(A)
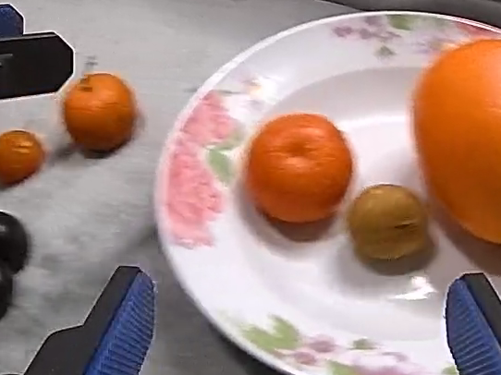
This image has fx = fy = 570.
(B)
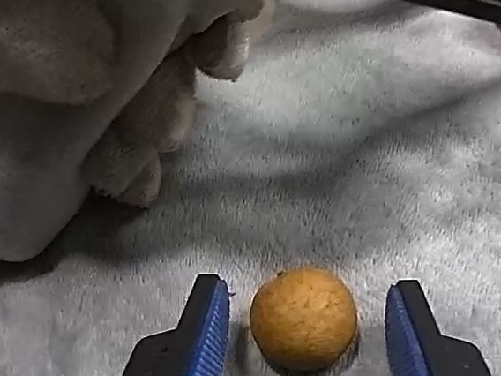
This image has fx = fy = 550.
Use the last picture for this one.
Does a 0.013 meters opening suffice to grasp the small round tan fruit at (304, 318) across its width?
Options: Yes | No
No

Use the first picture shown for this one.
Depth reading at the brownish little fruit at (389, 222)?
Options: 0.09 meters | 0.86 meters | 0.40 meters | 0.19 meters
0.19 meters

